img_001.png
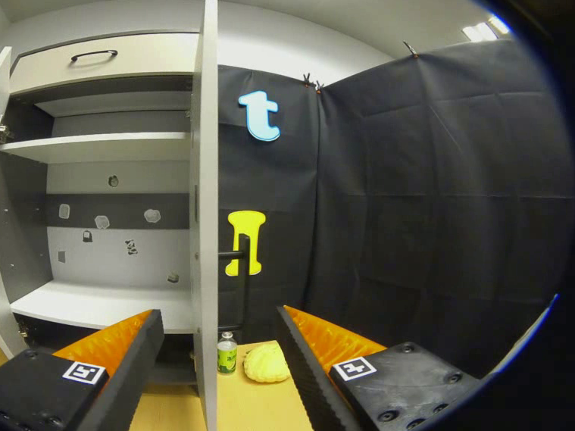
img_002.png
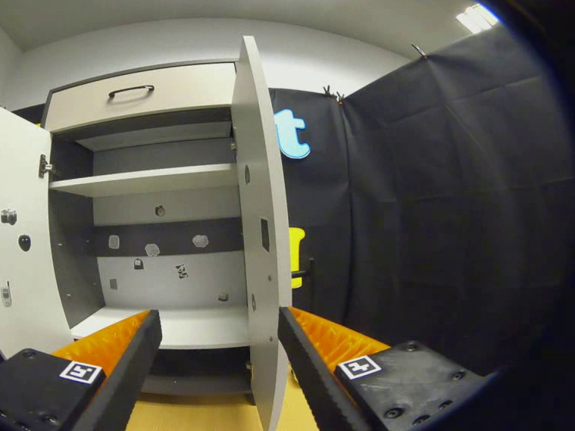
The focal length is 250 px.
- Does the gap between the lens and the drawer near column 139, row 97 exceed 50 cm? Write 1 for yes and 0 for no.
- 0
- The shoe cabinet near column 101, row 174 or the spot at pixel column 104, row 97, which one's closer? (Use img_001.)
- The spot at pixel column 104, row 97
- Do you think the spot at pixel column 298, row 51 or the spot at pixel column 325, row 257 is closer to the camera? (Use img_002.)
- The spot at pixel column 325, row 257
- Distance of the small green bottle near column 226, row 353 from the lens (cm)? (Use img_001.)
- 33.2 cm
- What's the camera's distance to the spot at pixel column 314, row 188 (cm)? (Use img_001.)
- 68.4 cm
